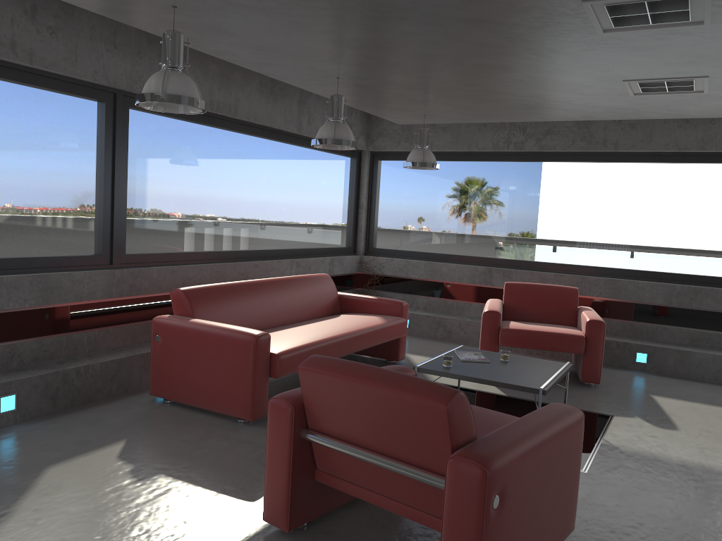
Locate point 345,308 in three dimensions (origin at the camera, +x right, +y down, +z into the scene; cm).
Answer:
(-16, 41, 679)

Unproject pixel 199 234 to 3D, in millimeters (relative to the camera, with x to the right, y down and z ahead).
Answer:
(-1623, -364, 6271)

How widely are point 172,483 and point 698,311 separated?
599 centimetres

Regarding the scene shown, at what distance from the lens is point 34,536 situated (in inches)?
112

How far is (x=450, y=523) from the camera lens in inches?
92.4

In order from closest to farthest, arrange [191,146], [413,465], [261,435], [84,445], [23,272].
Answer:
[413,465]
[84,445]
[261,435]
[23,272]
[191,146]

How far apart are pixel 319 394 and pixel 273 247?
4737mm

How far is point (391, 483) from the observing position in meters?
2.70

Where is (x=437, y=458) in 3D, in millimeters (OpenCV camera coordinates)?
(303, 746, 2474)

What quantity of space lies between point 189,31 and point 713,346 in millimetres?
6247

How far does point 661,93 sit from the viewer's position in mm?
4992

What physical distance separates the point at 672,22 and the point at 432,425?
2.52 metres

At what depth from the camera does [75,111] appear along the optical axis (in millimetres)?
4932

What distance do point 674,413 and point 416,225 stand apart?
4.31 metres

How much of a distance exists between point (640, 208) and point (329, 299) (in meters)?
3.84

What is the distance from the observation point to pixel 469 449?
2372 mm

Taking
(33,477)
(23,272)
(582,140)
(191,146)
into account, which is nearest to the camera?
(33,477)

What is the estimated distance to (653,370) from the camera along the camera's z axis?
22.5ft

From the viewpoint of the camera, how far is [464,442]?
97.4 inches

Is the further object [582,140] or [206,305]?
[582,140]

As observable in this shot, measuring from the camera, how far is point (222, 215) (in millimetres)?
6547

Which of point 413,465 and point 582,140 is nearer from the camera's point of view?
point 413,465
